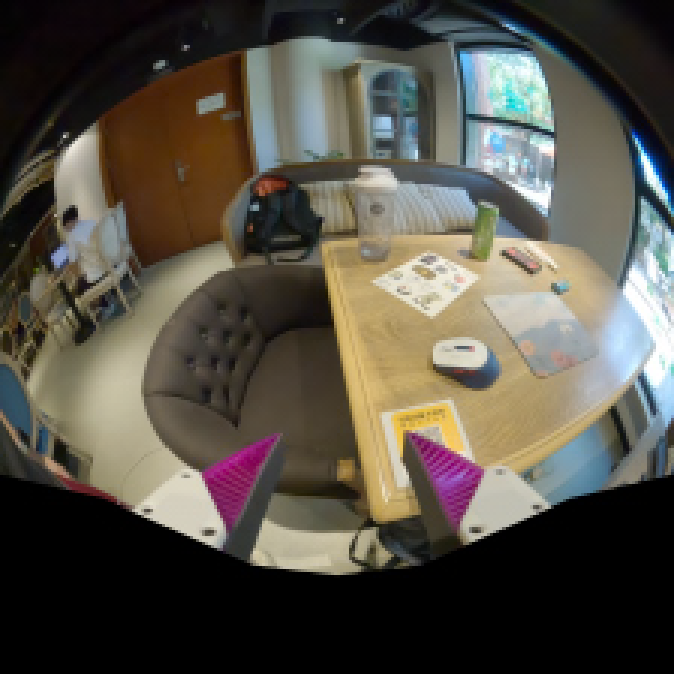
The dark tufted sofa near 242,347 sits 29 inches from the camera.
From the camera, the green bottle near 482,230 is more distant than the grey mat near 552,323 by 5 inches.
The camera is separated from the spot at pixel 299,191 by 53 inches.
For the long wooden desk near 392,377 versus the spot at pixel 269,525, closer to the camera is the long wooden desk near 392,377.
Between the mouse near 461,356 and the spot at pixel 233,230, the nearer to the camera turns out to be the mouse near 461,356.
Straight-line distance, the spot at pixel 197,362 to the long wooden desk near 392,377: 18 inches.
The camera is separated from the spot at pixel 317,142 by 88 inches.
